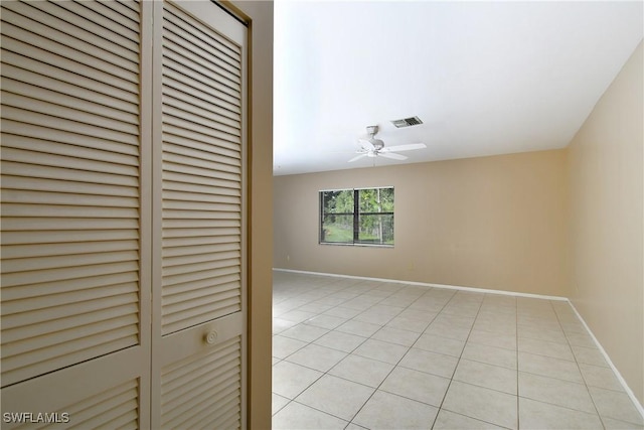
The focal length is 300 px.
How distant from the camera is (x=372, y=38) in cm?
201

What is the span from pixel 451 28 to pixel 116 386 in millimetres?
2352

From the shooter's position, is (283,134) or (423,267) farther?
(423,267)

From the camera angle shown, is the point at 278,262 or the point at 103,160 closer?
the point at 103,160

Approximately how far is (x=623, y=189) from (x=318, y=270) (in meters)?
5.67

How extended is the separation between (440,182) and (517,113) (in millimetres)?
2553

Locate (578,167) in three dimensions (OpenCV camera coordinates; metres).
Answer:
(3.36, -0.62, 3.98)

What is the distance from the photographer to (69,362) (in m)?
0.69

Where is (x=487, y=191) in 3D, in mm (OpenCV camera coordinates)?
(2950, -412, 5402)

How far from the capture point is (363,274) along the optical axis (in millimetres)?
6602

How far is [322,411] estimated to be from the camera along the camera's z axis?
6.68ft

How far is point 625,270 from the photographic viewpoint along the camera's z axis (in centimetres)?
228

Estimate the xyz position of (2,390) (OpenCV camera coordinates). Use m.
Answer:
(-0.61, 0.34, 0.58)

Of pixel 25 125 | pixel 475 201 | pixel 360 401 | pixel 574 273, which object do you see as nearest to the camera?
pixel 25 125

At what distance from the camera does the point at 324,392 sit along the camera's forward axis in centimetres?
226

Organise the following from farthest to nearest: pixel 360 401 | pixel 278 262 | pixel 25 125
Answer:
pixel 278 262
pixel 360 401
pixel 25 125

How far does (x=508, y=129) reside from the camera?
3895mm

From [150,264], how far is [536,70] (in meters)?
2.95

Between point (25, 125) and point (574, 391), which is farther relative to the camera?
point (574, 391)

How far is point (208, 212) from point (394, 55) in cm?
188

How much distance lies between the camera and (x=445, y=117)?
3.42 m

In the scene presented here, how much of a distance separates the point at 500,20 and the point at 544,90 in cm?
133

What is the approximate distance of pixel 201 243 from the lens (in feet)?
3.30
